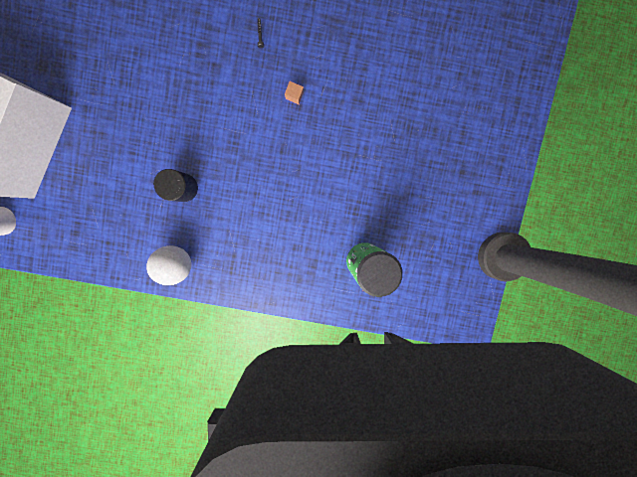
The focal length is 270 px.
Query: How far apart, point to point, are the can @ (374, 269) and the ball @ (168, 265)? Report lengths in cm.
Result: 32.2 centimetres.
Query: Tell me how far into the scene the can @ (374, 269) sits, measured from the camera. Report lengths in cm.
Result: 38.0 centimetres.
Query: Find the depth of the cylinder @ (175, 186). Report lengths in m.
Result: 0.433 metres.
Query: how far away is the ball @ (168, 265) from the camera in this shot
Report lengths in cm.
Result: 43.1 centimetres.
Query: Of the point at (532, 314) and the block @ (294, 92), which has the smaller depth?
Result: The block @ (294, 92).
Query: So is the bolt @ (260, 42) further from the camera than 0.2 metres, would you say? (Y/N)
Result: Y.
